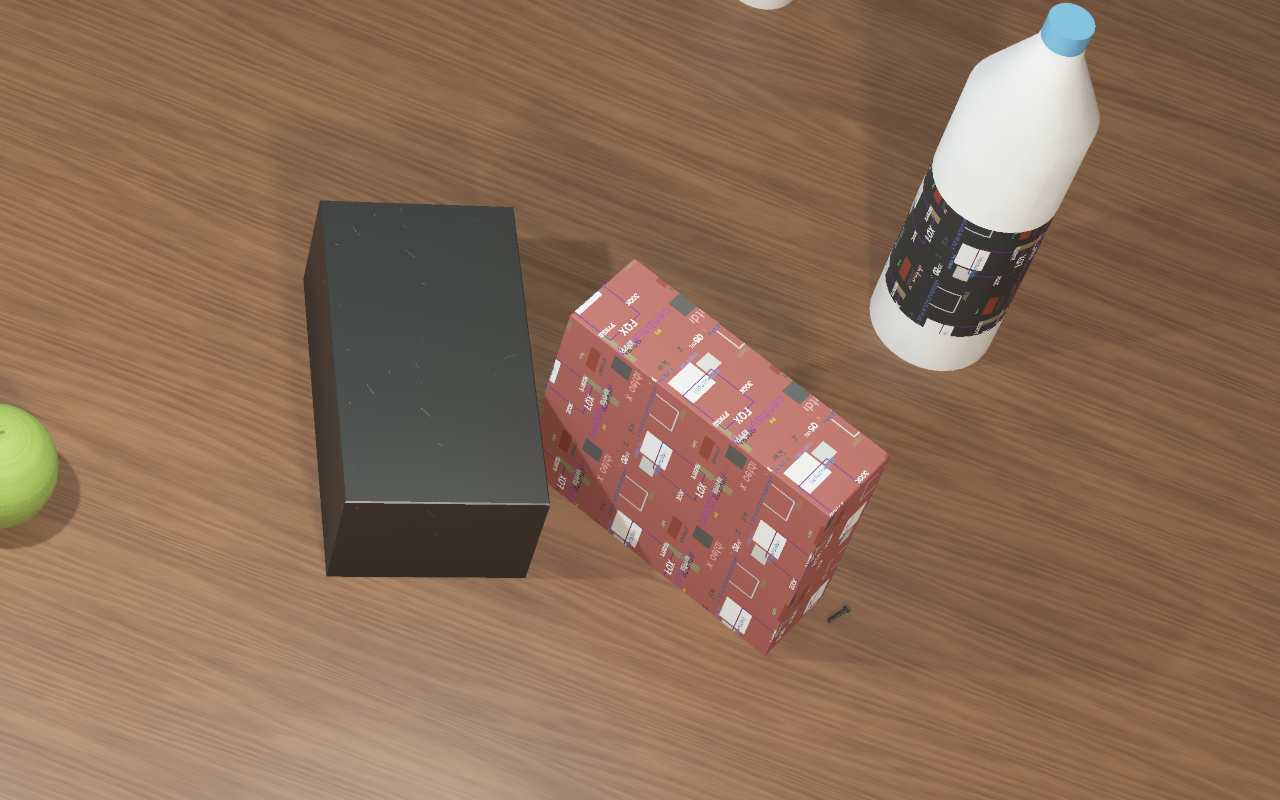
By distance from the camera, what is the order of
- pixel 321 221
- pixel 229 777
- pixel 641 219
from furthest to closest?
pixel 641 219, pixel 321 221, pixel 229 777

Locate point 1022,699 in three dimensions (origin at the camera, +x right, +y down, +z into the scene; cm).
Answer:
(24.5, 19.2, 209.8)

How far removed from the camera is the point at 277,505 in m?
2.06

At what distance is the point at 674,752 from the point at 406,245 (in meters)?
0.37

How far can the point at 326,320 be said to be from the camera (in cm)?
206.2

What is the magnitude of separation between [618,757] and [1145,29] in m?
0.78

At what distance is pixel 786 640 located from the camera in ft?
6.84

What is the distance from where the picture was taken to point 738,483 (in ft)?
6.51

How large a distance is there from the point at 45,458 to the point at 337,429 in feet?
0.58

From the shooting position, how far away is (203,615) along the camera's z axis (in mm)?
2008

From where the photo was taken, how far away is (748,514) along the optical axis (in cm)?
199.6

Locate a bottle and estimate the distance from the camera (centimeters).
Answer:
(989, 196), 209.0 centimeters

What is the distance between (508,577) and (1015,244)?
39.4 cm

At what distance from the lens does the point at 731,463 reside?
6.483 feet

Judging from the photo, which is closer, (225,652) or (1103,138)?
(225,652)

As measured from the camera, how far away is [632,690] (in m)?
2.04

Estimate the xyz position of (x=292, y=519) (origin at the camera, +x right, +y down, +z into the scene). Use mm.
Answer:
(-218, 75, 2061)

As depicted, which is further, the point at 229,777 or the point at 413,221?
the point at 413,221
